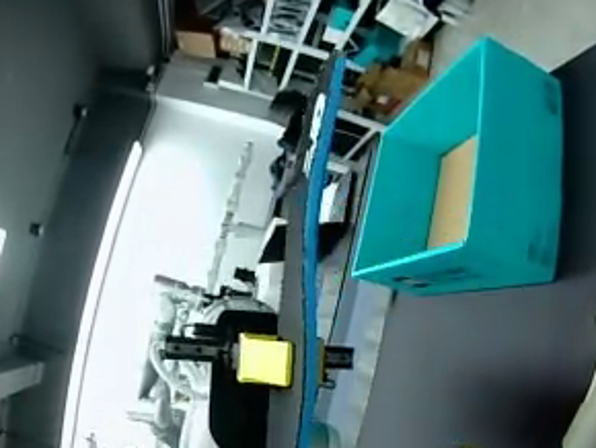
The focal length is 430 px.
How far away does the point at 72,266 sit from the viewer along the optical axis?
14.754 feet

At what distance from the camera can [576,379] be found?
36.0cm

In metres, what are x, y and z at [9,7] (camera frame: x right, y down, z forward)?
(-2.251, -1.857, 2.570)

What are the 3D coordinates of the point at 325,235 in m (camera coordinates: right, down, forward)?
(0.101, 0.041, 1.583)

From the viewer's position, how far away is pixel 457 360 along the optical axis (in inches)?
23.55

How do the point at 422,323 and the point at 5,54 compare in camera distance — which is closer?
the point at 422,323

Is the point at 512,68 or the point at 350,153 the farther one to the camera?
the point at 350,153

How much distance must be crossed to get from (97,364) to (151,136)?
9.033 feet

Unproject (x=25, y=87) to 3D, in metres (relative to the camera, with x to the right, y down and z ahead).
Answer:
(-2.485, -1.383, 3.310)

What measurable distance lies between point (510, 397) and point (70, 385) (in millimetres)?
4950

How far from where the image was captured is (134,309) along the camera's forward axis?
14.876 feet

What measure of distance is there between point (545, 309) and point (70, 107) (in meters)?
5.129

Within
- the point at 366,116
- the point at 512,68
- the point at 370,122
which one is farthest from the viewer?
the point at 366,116

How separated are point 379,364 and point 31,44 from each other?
12.987 ft

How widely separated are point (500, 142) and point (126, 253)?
15.577 ft

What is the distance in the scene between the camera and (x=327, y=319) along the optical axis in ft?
4.610

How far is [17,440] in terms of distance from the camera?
3.911 m

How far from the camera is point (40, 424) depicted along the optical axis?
4.041m

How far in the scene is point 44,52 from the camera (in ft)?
11.166

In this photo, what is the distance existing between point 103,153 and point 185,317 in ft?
12.610

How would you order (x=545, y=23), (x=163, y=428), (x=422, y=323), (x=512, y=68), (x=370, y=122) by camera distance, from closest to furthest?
(x=512, y=68), (x=422, y=323), (x=163, y=428), (x=545, y=23), (x=370, y=122)

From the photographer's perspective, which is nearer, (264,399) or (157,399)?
(264,399)

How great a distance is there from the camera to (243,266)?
14.440ft
